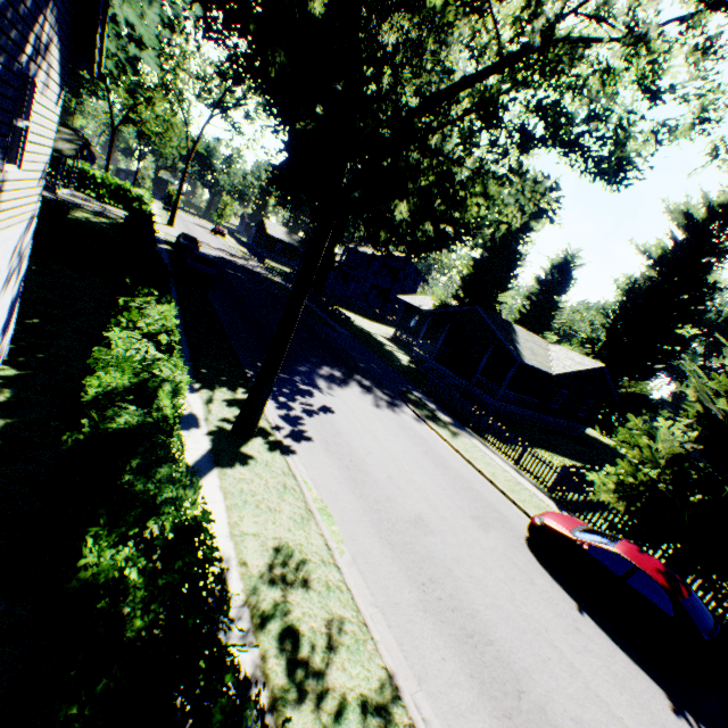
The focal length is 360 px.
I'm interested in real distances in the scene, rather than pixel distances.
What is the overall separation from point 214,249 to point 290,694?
50325mm

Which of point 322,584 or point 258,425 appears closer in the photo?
point 322,584

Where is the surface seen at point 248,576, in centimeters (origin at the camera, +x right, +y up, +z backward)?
(-194, -356, -611)

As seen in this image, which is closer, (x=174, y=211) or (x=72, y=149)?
(x=72, y=149)

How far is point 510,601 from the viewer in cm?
851

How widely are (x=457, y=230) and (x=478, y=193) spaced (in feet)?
100

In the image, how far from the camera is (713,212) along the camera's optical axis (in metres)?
31.6

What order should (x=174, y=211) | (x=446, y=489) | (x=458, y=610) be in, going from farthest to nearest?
(x=174, y=211) → (x=446, y=489) → (x=458, y=610)

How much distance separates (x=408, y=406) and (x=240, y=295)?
16.3 metres

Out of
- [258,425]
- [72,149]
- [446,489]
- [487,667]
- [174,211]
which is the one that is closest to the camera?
[487,667]

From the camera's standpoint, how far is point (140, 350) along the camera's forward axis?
24.6 ft

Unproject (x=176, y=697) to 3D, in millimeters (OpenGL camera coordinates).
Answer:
(-1433, -2556, -2787)

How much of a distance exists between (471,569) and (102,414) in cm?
861

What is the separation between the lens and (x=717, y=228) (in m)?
32.7

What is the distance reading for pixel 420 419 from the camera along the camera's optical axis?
60.5 ft

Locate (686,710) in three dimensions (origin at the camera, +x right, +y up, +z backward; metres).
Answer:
(6.82, -7.33, -7.70)

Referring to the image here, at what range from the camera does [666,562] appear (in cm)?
1220

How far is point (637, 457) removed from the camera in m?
13.0

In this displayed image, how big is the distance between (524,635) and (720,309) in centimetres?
9422

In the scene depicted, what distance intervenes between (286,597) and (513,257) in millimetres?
38204

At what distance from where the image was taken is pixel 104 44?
7.35 metres

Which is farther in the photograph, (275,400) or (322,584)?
(275,400)

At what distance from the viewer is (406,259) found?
5666cm
